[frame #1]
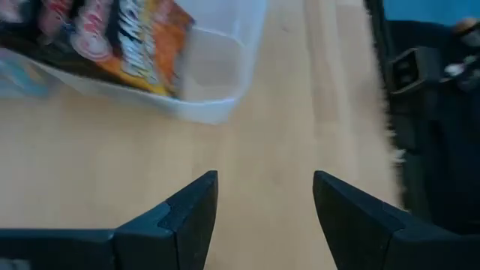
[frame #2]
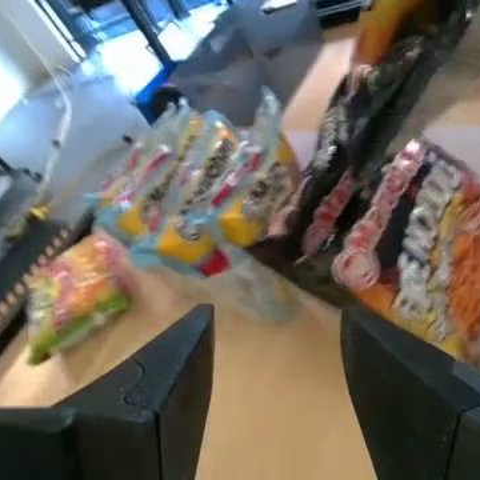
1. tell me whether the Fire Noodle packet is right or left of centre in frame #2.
Right
